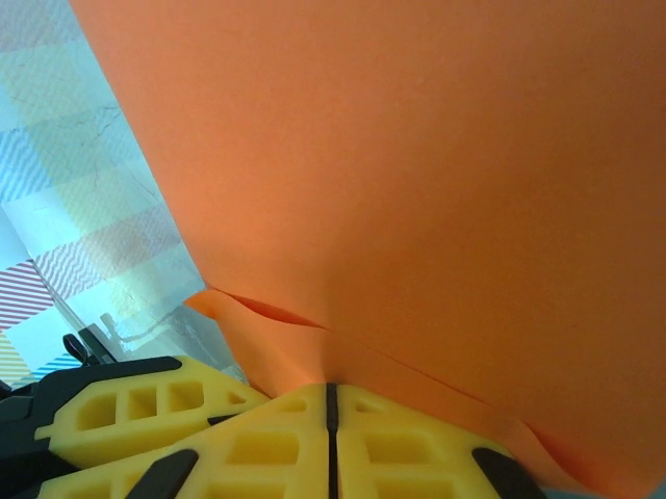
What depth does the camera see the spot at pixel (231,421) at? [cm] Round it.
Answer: 7 centimeters
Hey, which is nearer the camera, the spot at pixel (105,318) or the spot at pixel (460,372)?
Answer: The spot at pixel (460,372)
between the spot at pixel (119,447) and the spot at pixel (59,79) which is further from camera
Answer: The spot at pixel (59,79)
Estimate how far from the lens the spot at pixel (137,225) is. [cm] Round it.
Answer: 14 centimeters
